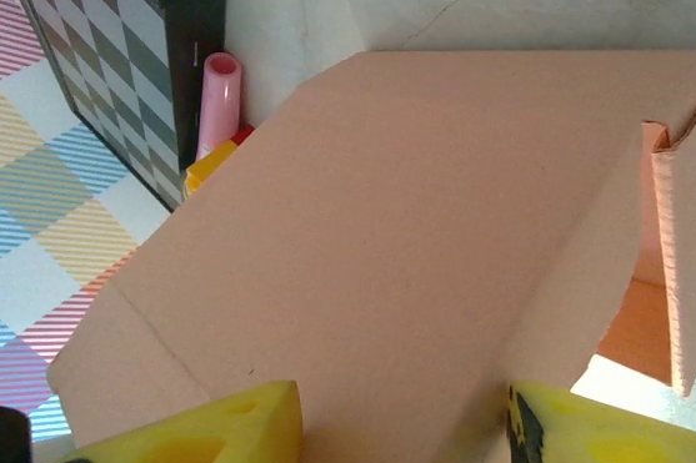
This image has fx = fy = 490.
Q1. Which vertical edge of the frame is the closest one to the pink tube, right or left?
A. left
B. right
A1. A. left

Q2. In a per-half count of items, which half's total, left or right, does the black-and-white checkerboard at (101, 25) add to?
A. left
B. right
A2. A. left

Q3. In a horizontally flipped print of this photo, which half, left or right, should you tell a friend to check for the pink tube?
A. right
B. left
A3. A. right

